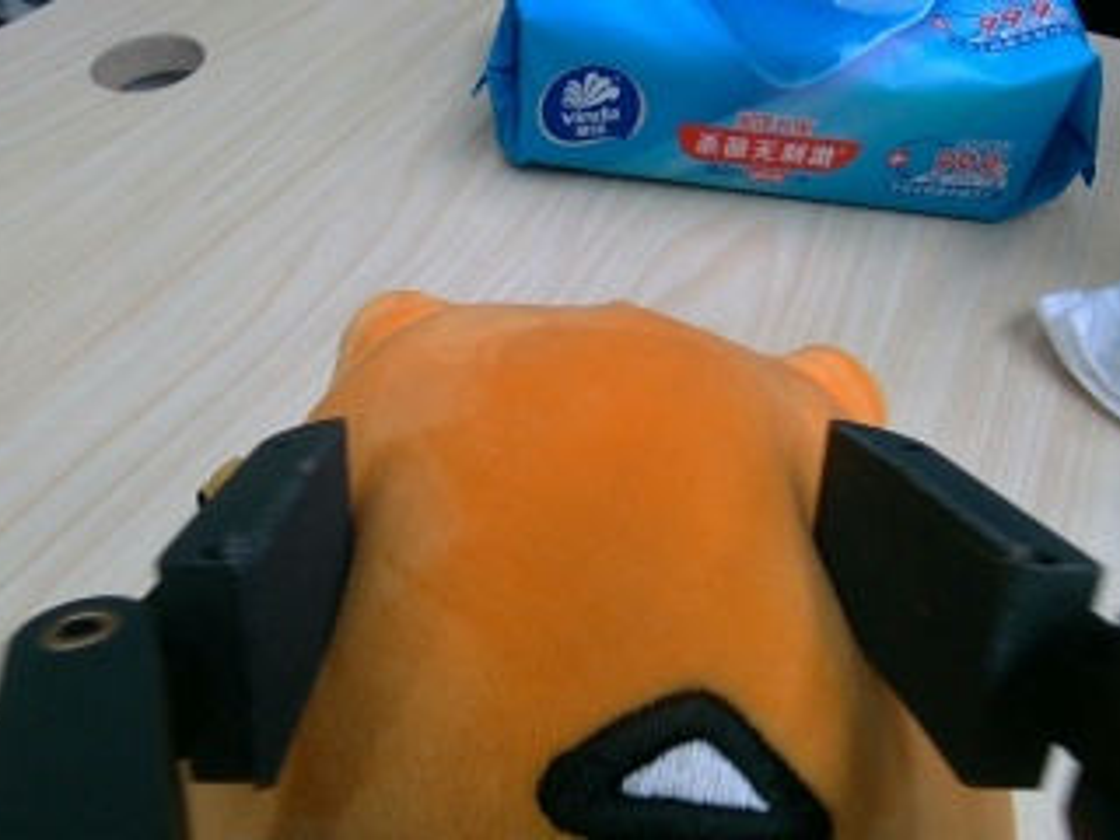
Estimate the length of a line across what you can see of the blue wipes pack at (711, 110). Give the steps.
Real size ~ 19.7 cm
Endpoints: (495, 110), (1097, 110)
Size in the image = 1097 - 495 = 602 px
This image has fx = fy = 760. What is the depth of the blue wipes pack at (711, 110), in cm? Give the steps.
Distance = focal length * real size / size in the image = 760 * 19.7 / 602 = 24.9 cm
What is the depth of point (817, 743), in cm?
8.1
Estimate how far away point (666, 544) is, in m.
0.090
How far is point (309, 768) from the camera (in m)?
0.083
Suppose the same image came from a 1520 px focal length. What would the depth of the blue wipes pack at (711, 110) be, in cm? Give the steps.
Distance = focal length * real size / size in the image = 1520 * 19.7 / 602 = 49.7 cm
